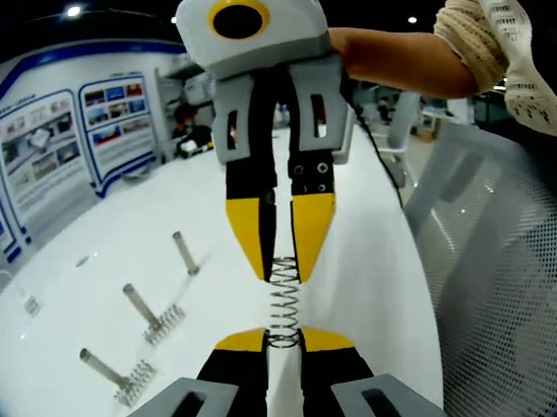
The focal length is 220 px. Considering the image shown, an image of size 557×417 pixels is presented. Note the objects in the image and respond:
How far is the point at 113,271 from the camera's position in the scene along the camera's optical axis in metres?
0.270

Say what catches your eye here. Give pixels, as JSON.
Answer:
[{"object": "spring", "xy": [285, 303]}]

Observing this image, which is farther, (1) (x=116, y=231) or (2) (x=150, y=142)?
(2) (x=150, y=142)

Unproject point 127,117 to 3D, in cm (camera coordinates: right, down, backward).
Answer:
(-168.3, -107.6, -183.4)

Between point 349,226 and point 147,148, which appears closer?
point 349,226

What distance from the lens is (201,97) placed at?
2291mm

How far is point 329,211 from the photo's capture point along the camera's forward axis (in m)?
0.098

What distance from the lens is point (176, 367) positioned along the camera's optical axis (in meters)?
0.132

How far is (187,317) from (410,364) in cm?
20.8

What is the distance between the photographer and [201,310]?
19.1 centimetres

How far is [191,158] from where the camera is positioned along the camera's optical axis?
1100mm

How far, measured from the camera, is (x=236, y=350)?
2.89 inches

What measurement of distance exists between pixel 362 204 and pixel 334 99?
0.268 m

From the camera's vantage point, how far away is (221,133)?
0.118m

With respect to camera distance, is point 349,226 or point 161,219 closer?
point 349,226

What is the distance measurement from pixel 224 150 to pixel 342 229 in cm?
21.3

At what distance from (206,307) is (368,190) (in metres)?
0.339

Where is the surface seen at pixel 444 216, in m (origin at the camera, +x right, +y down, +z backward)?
(0.234, 0.006, -0.238)
